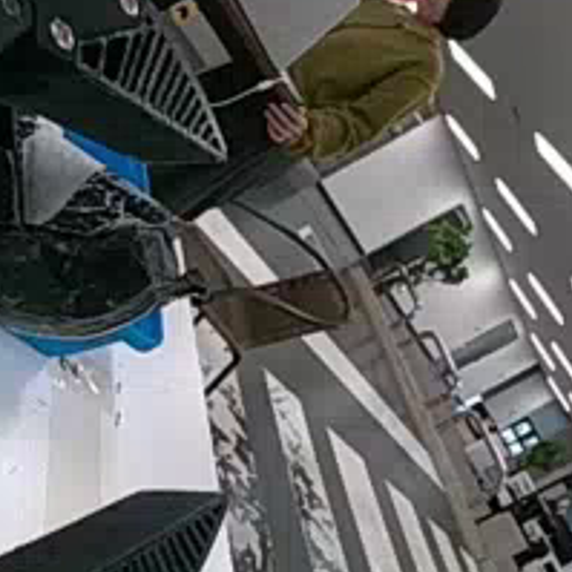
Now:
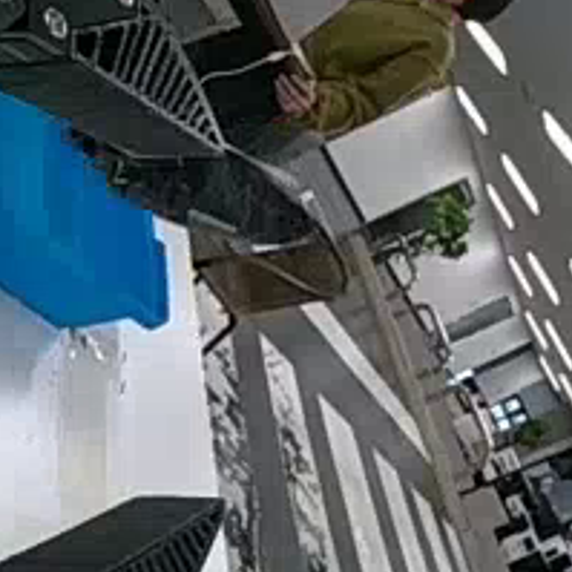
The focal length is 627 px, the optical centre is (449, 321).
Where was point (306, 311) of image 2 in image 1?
[309, 342]
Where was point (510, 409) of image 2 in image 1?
[521, 432]
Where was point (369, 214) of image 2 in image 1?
[368, 246]
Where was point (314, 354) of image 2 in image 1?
[320, 387]
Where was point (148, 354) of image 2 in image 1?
[144, 382]
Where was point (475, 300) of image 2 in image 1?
[479, 325]
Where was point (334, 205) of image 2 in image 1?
[334, 240]
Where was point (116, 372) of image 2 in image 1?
[110, 402]
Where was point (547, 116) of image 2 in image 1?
[539, 138]
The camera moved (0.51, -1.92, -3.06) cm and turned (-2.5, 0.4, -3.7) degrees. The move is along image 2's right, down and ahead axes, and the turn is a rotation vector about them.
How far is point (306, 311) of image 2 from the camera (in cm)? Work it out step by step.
In image 1: (309, 342)
Lens distortion: small
Without the rotation = (309, 342) rotated by (2.5, -0.4, 3.7) degrees = (304, 305)
Parallax in y = 305 - 311 = -6 px, too small to triangulate
Depth: about 469.7 cm
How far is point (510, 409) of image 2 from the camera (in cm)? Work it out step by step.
In image 1: (521, 432)
Lens distortion: small
Without the rotation = (521, 432) rotated by (2.5, -0.4, 3.7) degrees = (510, 408)
Parallax in y = 408 - 409 = -1 px, too small to triangulate
Depth: about 843.6 cm
